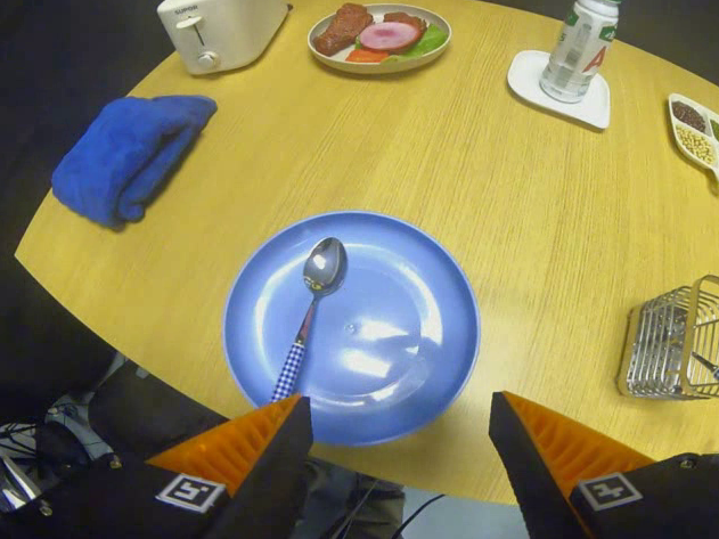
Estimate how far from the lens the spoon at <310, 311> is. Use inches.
11.5 in
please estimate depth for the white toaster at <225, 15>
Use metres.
0.316 m
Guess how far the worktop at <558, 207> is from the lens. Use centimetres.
30.6 cm
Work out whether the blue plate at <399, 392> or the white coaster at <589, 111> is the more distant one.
the white coaster
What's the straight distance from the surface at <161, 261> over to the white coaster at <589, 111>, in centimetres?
52.3 cm
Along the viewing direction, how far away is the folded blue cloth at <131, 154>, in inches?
12.2 in
